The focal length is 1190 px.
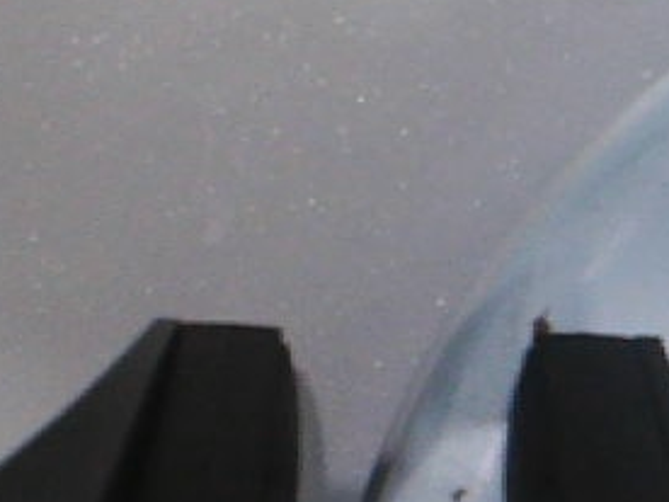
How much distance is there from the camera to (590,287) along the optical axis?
133mm

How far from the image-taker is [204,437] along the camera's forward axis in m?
0.100

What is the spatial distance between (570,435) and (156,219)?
0.057m

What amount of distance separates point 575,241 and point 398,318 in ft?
0.073

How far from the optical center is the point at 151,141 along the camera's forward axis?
0.437 ft

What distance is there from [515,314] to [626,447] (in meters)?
0.038

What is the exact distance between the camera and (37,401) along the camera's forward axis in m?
0.141

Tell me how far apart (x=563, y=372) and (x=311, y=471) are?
0.042m

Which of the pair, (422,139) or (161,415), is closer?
(161,415)

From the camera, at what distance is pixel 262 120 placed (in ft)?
0.434

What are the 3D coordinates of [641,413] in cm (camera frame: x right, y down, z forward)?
(2.6, 1.4, 10.3)

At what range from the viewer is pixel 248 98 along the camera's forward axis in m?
0.132

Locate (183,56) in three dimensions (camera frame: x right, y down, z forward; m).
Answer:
(-0.017, -0.021, 0.131)

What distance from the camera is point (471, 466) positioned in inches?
5.39

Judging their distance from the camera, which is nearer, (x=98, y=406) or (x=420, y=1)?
(x=98, y=406)

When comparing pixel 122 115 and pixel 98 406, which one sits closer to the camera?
pixel 98 406

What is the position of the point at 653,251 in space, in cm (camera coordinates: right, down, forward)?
(3.6, 0.0, 13.1)

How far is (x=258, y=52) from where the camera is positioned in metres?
0.130

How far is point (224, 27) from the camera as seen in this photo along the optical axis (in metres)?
0.130

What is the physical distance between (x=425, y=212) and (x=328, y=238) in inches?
0.45
